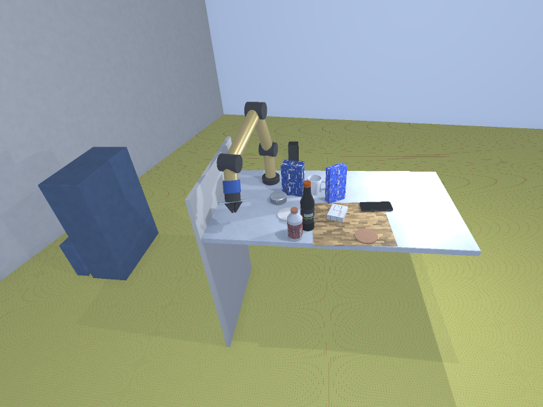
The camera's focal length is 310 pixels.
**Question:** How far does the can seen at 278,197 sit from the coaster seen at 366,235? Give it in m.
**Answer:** 0.46 m

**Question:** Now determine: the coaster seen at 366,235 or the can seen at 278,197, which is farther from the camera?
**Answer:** The can

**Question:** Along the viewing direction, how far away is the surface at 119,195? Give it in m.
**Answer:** 2.22 m

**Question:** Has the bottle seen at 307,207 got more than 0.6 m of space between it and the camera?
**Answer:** Yes

